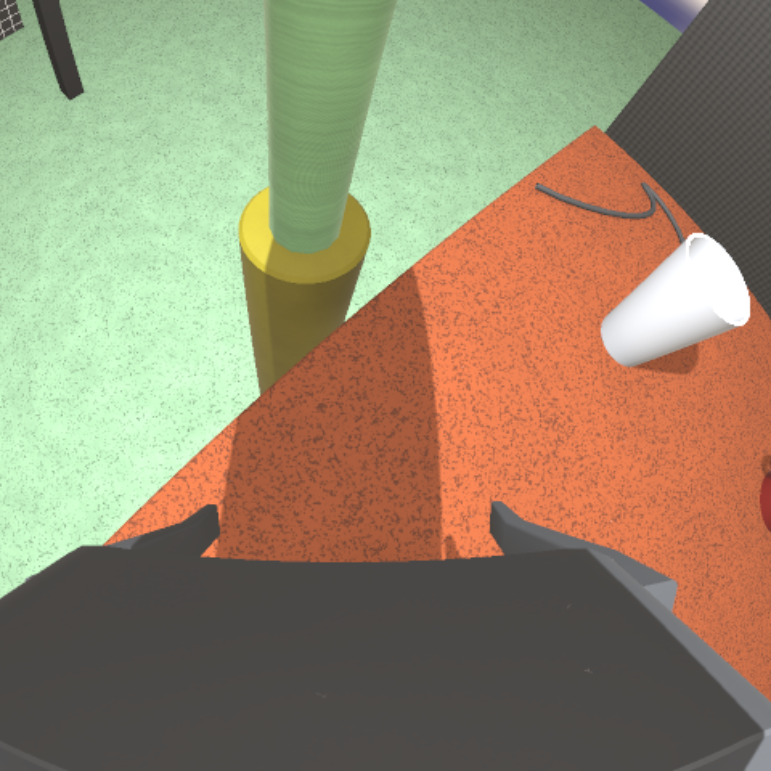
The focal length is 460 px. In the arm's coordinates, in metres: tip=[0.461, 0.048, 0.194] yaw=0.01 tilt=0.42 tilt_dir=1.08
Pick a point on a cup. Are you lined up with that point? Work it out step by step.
Cup: pixel (678, 304)
Where the gripper would land: (323, 523)
Offset right in the picture ≈ 0.213 m
Offset up in the picture ≈ 0.120 m
Picture right, in the arm's axes = (cos(yaw), sin(yaw)) = (cos(0.01), sin(0.01)) = (1.000, 0.010)
Picture up, in the arm's axes = (-sin(yaw), cos(yaw)) = (-0.010, 1.000)
Move = offset right · picture right + offset up · picture up = 0.213 · (1.000, 0.010) + 0.120 · (-0.010, 1.000) = (0.212, 0.122) m
Target = tip + move = (0.461, 0.048) + (0.212, 0.122) = (0.673, 0.170) m
Distance to move = √(0.212² + 0.122²) = 0.245 m
Lined up (within 0.02 m)? 0.245 ≥ 0.02, so no
